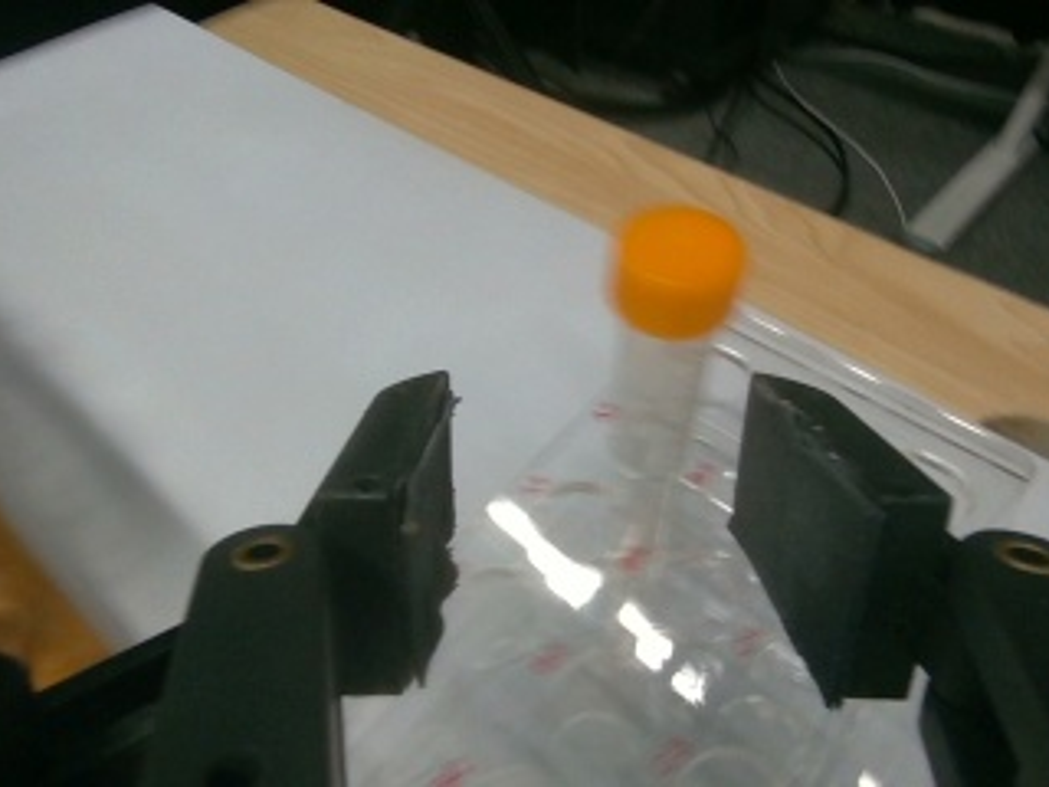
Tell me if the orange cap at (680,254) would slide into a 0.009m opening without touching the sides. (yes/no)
No.
